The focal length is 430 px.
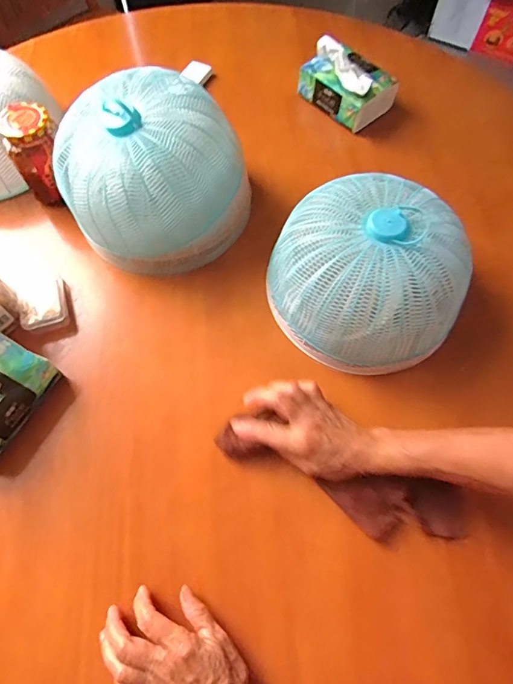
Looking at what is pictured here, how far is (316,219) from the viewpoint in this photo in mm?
486

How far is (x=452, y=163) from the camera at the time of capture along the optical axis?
2.193 ft

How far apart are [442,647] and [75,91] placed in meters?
0.94

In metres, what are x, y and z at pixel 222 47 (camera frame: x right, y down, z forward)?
(-0.062, -0.537, 0.790)

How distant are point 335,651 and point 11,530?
1.170ft

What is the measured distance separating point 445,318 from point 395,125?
391mm

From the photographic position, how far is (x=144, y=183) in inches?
19.31

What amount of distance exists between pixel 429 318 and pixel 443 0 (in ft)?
6.48

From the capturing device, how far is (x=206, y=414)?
513 millimetres

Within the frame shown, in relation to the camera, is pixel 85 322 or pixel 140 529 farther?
pixel 85 322

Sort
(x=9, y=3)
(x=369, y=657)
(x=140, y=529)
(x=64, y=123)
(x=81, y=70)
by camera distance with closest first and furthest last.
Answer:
(x=369, y=657)
(x=140, y=529)
(x=64, y=123)
(x=81, y=70)
(x=9, y=3)

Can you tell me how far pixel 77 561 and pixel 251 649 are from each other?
19.9 centimetres

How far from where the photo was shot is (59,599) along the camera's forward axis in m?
0.44

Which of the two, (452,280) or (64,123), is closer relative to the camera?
(452,280)

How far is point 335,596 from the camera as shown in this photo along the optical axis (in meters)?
0.44

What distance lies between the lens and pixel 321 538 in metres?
0.46

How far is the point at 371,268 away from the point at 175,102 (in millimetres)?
293

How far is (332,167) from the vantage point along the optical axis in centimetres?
68.5

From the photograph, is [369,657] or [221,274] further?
[221,274]

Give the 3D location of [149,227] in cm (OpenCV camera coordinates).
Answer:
(-12.8, -13.8, 51.9)

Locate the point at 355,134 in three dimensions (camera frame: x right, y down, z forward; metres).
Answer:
(0.161, -0.337, 0.702)

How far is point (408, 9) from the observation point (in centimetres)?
183.0

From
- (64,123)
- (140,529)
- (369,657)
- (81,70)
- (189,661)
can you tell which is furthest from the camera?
(81,70)
